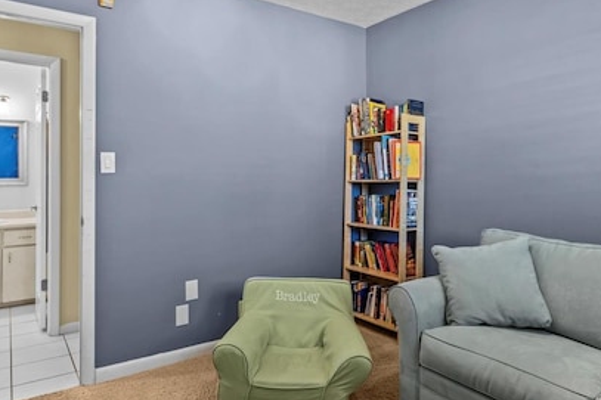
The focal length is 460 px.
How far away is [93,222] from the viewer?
2.71 m

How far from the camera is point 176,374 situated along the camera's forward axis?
2.88m

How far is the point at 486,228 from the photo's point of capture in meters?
2.97

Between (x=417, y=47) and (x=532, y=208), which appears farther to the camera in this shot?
(x=417, y=47)

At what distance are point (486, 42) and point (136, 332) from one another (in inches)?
115

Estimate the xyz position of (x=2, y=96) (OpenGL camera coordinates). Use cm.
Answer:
(-292, 102, -450)

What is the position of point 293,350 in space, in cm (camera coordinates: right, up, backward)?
(-4, -82, -258)

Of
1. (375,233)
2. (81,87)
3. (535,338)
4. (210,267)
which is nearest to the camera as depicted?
(535,338)

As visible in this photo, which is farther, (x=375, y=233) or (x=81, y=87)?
(x=375, y=233)

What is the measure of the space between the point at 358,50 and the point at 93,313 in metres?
2.80

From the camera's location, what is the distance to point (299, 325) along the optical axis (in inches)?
105

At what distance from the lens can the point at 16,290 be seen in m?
4.26

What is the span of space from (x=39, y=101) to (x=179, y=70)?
1880 millimetres

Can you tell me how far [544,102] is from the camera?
103 inches

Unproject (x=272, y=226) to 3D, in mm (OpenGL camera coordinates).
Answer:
(-205, -190, -3452)

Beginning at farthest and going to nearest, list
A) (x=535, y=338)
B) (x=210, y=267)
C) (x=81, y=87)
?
(x=210, y=267), (x=81, y=87), (x=535, y=338)

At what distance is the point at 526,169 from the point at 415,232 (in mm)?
944

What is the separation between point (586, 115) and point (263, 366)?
217 cm

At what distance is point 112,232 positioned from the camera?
2.79 metres

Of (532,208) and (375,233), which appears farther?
(375,233)

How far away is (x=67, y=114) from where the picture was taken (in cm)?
361

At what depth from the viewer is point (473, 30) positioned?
9.77ft

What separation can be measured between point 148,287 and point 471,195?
86.5 inches
